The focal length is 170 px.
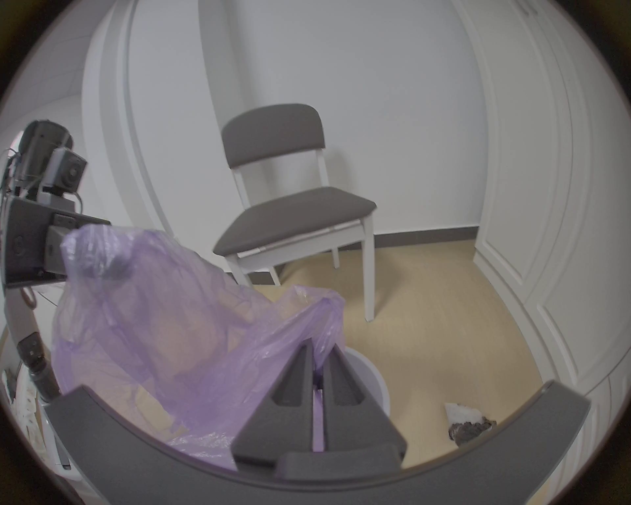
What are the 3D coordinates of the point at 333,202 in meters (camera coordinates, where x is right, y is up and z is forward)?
(0.047, 0.130, 0.420)

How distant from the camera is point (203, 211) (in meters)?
0.749

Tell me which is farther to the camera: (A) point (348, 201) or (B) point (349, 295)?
(B) point (349, 295)

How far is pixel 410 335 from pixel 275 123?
0.895 meters

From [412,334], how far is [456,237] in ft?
2.357

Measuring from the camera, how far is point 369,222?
0.396 meters

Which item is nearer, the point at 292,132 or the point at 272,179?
the point at 292,132

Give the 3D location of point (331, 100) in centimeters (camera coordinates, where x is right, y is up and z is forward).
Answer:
(7.2, 70.4, 61.6)

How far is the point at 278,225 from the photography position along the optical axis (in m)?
0.365

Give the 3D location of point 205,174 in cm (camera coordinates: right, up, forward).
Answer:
(-49.9, 35.9, 64.5)

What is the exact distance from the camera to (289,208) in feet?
1.499

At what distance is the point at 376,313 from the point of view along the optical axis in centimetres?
60.9

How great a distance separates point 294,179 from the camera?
85.6 centimetres

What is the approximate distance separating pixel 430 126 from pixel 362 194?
480 mm

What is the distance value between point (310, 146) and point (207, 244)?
0.739m

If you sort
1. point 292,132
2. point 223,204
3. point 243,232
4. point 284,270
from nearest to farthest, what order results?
point 243,232, point 292,132, point 223,204, point 284,270

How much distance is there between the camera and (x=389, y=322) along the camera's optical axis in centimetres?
55.9

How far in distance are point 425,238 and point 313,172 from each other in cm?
72.9

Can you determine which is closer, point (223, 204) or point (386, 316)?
point (386, 316)

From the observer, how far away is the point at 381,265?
838mm

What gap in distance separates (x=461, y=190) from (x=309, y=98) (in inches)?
35.35

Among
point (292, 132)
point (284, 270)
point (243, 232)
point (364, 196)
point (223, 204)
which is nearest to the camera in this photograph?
point (243, 232)

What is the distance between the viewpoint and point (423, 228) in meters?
0.862
